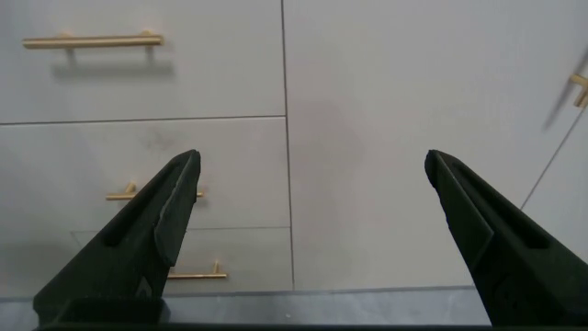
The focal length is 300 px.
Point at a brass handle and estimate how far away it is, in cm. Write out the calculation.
Pixel: (66, 41)
Opposite edges: (22, 42), (162, 38)
Size in pixels = √((162 − 22)² + (42 − 38)²) = 140 px
Physical size ≈ 14.2 cm
Distance from the camera = focal length × physical size / size in pixels = 300 × 14.2 / 140 = 30.4 cm
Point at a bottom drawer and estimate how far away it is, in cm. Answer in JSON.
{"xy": [250, 251], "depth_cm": 59.3}
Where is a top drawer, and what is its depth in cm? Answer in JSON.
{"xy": [211, 74], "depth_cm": 35.8}
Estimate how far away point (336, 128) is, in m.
0.413
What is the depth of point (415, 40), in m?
0.337
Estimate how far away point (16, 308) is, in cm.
81.0
